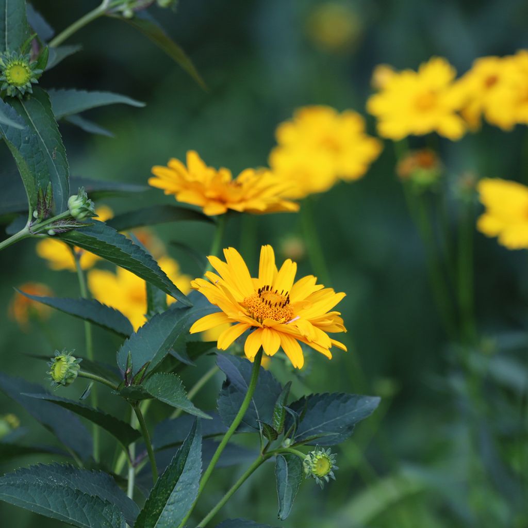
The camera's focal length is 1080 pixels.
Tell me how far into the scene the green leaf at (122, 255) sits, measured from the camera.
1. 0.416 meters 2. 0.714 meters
1
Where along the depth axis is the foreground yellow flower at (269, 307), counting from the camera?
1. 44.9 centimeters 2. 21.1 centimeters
1
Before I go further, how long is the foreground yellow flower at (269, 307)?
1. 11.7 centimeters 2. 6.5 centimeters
2
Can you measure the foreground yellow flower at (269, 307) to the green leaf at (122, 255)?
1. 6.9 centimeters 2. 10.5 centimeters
1
